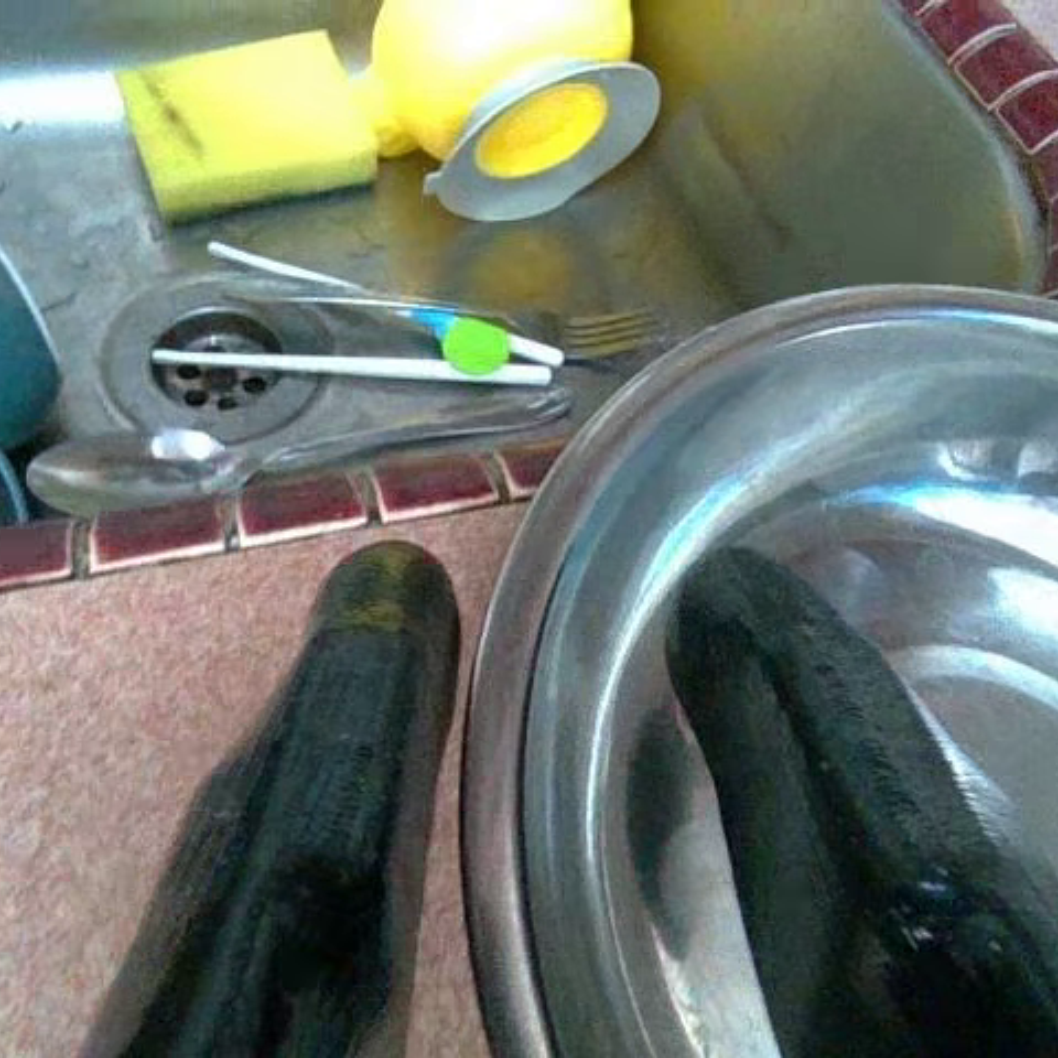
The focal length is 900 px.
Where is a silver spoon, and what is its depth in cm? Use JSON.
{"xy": [113, 472], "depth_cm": 27.7}
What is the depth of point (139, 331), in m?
0.324
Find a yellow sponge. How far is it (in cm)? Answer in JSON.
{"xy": [252, 122], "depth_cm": 34.1}
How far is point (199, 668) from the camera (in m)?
0.123
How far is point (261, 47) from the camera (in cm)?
35.1
